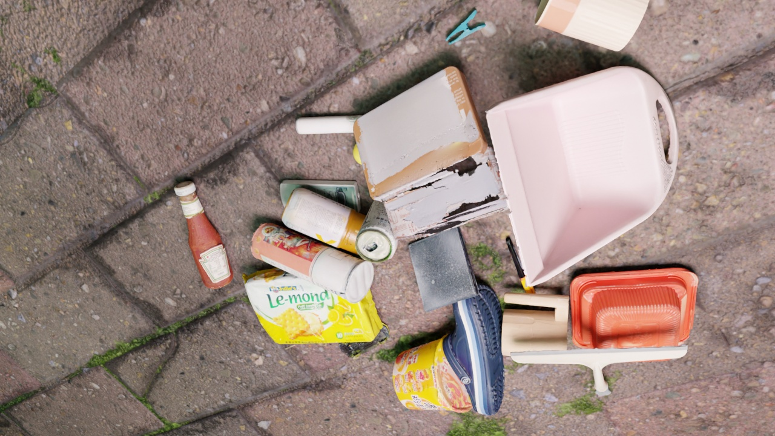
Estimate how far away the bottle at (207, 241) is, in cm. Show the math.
Opposite edges: (182, 182), (222, 287)
Physical span across the view ≈ 20.4 cm
Apparent span = √((222 − 182)² + (287 − 182)²) = 112 px
Focal length ≈ 560 px
Depth = focal length × physical span / apparent span = 560 × 20.4 / 112 = 102.0 cm
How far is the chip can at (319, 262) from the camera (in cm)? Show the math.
Opposite edges: (252, 238), (371, 286)
Physical span across the view ≈ 21.4 cm
Apparent span = √((371 − 252)² + (286 − 238)²) = 128 px
Depth = focal length × physical span / apparent span = 560 × 21.4 / 128 = 93.6 cm
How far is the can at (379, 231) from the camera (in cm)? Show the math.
Opposite edges: (376, 200), (376, 261)
Physical span across the view ≈ 9.3 cm
Apparent span = 261 − 200 = 61 px
Depth = focal length × physical span / apparent span = 560 × 9.3 / 61 = 85.4 cm
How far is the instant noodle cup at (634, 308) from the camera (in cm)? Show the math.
Opposite edges: (570, 310), (695, 306)
Physical span across the view ≈ 19.8 cm
Apparent span = √((695 − 570)² + (310 − 306)²) = 125 px
Depth = focal length × physical span / apparent span = 560 × 19.8 / 125 = 88.7 cm
